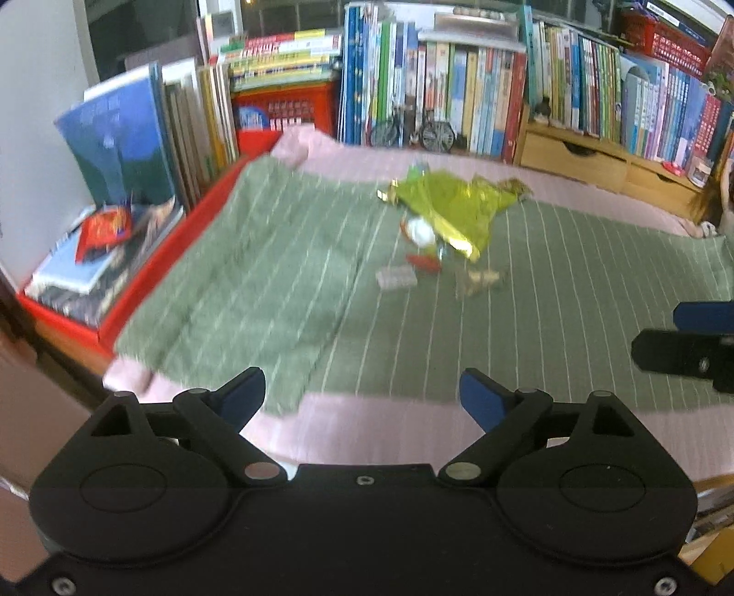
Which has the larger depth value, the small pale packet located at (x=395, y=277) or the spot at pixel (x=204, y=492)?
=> The small pale packet located at (x=395, y=277).
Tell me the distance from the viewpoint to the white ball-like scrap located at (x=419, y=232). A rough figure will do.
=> 40 cm.
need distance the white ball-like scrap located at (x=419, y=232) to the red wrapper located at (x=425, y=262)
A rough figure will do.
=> 4 cm.
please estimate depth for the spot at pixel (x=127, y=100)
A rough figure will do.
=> 34 cm.
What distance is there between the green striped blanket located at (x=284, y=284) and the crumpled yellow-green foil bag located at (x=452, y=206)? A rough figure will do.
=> 23 cm.
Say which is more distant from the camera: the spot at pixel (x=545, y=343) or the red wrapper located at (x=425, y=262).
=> The red wrapper located at (x=425, y=262).
